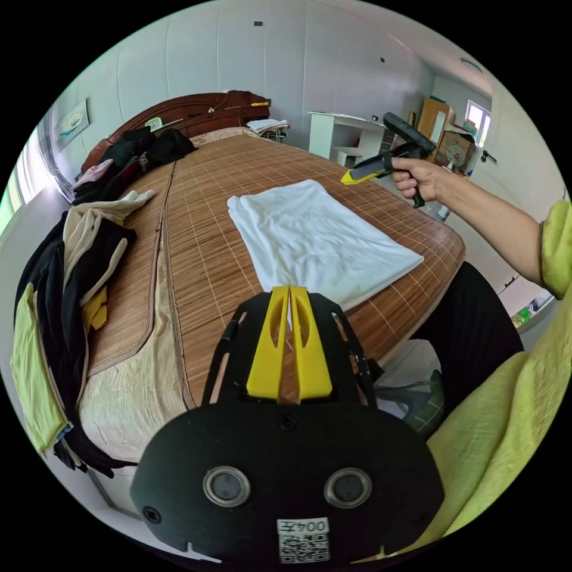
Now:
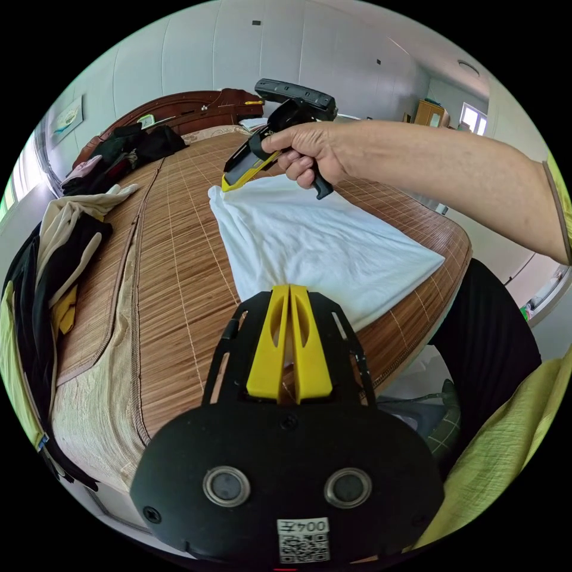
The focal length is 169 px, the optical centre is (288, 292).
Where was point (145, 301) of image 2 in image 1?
[182, 300]
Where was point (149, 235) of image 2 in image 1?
[176, 243]
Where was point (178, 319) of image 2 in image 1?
[213, 313]
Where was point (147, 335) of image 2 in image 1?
[187, 326]
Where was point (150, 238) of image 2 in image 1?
[177, 245]
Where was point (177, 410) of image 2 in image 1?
hidden
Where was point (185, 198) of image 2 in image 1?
[204, 207]
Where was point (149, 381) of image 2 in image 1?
[192, 359]
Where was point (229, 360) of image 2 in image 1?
on the gripper
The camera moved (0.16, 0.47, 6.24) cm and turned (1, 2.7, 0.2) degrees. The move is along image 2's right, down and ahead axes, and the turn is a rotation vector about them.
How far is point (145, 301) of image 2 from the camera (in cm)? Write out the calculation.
Same point in image 1: (182, 300)
Lens distortion: too large to triangulate
Estimated depth: about 17.2 cm
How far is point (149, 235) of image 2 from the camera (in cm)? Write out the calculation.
Same point in image 1: (176, 243)
Lens distortion: too large to triangulate
Estimated depth: about 25.3 cm
